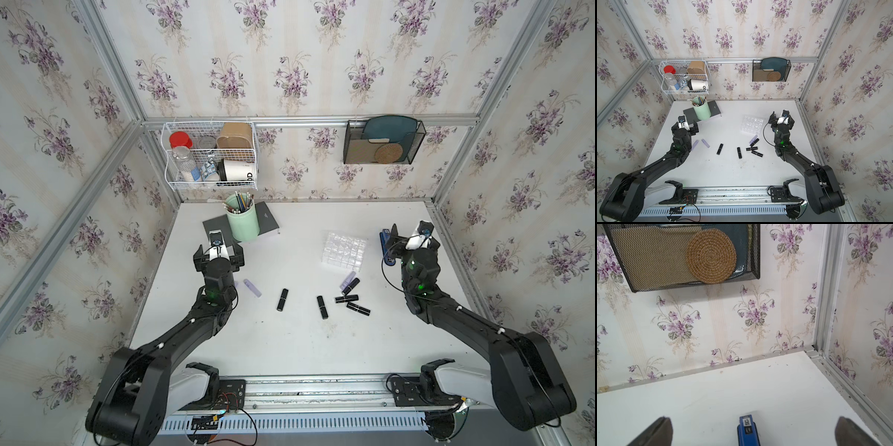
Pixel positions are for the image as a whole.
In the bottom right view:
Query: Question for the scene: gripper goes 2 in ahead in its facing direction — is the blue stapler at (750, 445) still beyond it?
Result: yes
